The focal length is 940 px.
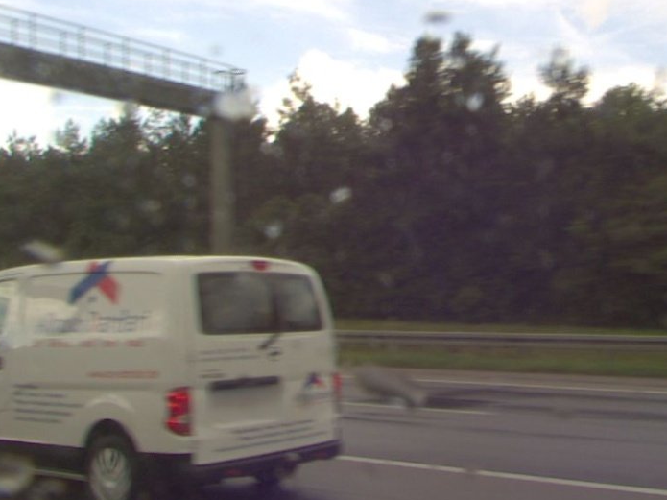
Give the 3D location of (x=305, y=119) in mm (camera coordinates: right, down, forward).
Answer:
(-1170, -5888, 45429)

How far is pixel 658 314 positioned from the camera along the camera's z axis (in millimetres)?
28626

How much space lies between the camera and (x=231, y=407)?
6.11 meters

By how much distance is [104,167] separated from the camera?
43955 mm

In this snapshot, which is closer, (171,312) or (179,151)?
(171,312)

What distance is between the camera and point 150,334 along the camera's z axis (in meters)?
6.67

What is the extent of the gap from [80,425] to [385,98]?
30276mm

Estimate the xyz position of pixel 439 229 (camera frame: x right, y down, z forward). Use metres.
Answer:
(3.91, -0.71, 34.31)

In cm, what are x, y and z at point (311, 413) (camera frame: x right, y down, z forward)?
(-13, 99, 599)

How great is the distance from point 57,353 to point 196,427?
4.61 feet

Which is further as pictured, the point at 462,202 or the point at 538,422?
the point at 462,202

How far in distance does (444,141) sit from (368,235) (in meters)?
4.48

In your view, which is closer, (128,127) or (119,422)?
(119,422)

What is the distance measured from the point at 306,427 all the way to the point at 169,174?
1606 inches

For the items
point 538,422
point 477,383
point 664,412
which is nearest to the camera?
point 538,422

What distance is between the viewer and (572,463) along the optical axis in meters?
8.76

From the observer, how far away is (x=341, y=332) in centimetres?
736

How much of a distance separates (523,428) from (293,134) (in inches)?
1367

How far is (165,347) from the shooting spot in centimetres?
652

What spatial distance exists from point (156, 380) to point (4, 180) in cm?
4936

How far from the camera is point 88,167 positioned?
4961 cm

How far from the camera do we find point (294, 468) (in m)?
5.82

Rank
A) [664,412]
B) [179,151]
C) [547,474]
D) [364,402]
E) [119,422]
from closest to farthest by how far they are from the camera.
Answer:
1. [364,402]
2. [119,422]
3. [547,474]
4. [664,412]
5. [179,151]
